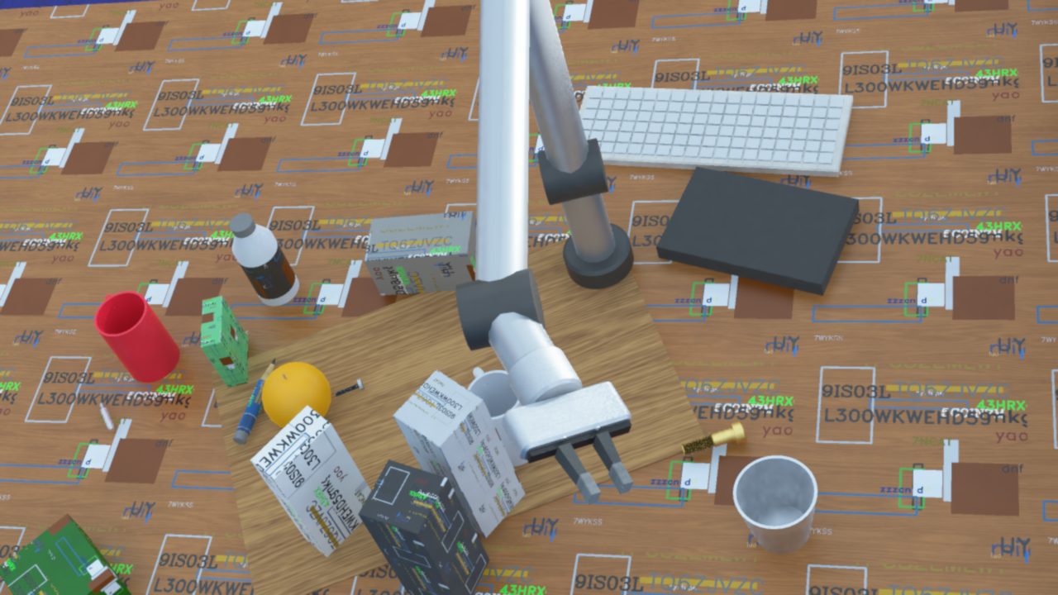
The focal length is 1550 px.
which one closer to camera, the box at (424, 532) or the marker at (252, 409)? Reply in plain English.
The box is closer to the camera.

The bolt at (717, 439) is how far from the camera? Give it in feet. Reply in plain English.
Depth: 5.7 ft.

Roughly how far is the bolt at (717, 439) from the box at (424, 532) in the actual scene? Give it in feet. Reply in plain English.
My estimate is 1.2 ft.

